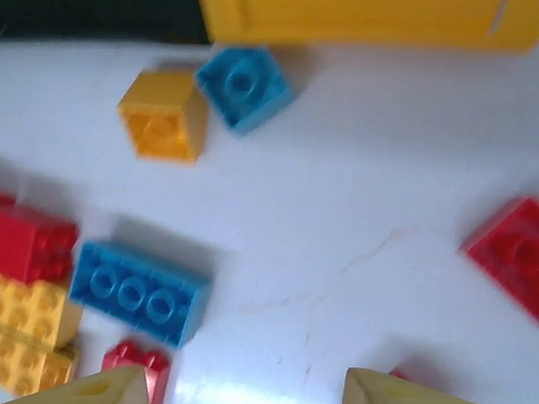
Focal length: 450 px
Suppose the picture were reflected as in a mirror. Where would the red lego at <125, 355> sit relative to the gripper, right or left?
Right
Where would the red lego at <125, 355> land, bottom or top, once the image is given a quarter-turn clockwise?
Top
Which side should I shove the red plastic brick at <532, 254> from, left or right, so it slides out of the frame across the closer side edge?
Left
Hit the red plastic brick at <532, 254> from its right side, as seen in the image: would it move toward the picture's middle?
Yes
